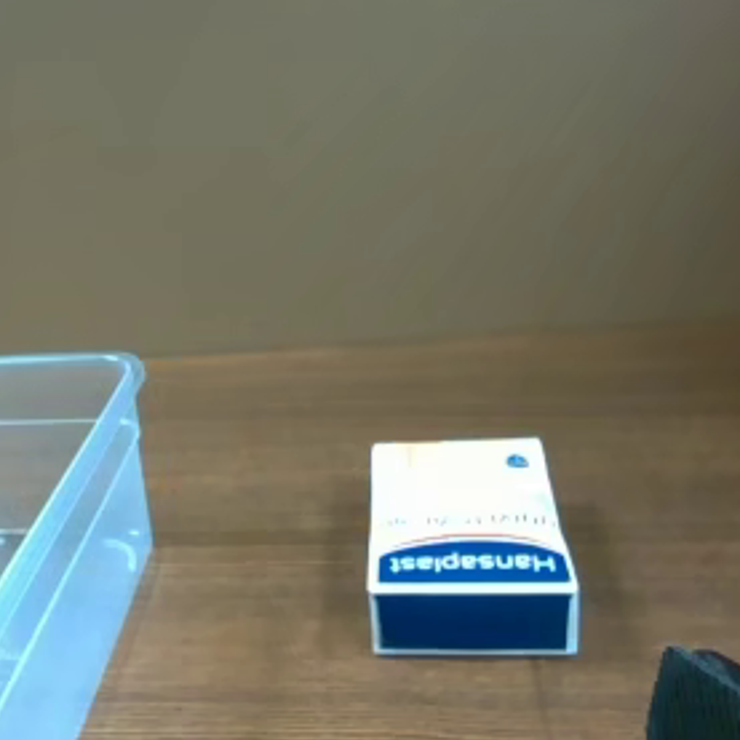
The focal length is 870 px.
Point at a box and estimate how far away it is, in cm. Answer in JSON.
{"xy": [471, 570], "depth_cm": 33.6}
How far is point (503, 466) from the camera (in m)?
0.392
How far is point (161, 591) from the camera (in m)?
0.405
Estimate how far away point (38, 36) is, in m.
0.550
